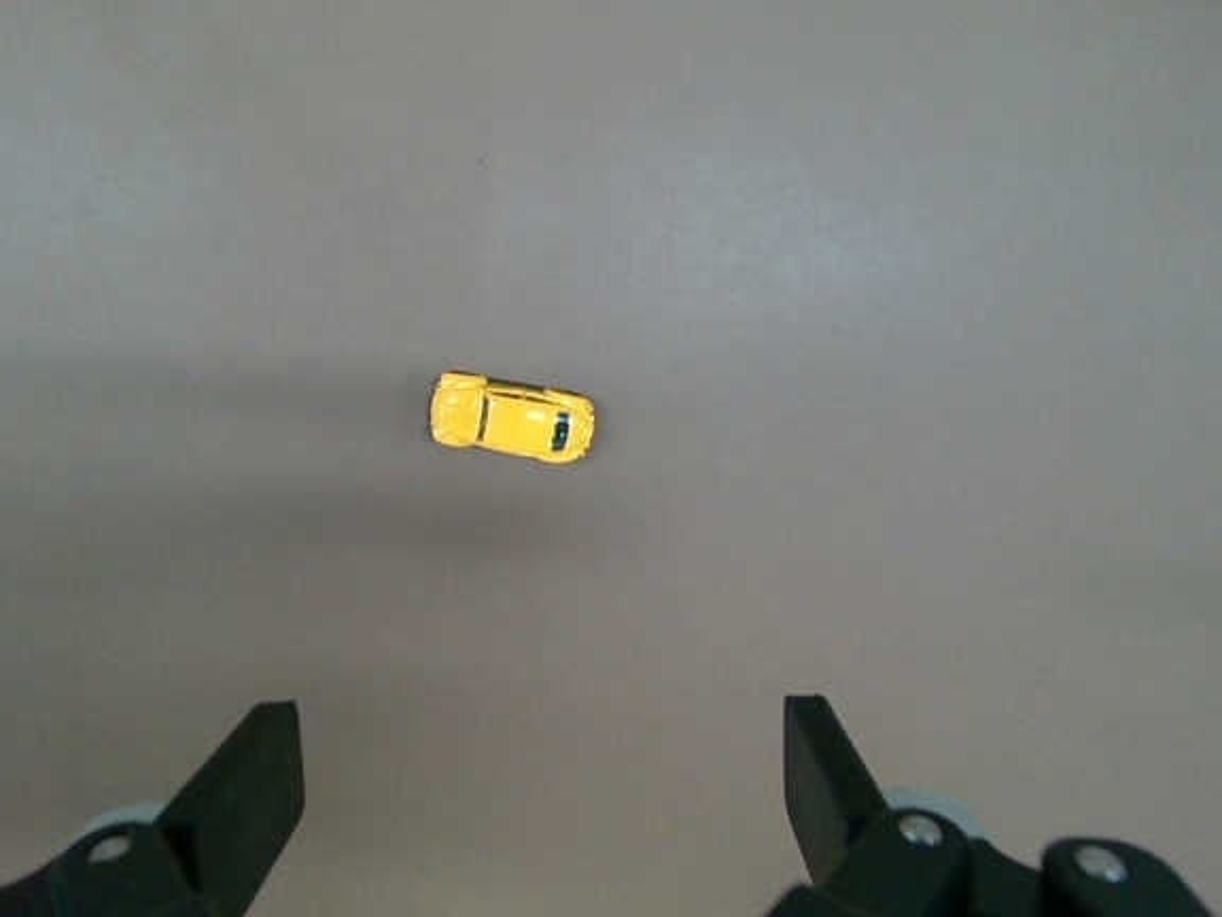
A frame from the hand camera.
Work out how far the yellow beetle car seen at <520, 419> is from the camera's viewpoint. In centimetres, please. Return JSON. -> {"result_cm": 51.1}
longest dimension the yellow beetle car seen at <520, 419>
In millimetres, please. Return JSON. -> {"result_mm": 104}
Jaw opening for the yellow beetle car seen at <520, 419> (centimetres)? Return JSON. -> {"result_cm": 4.7}
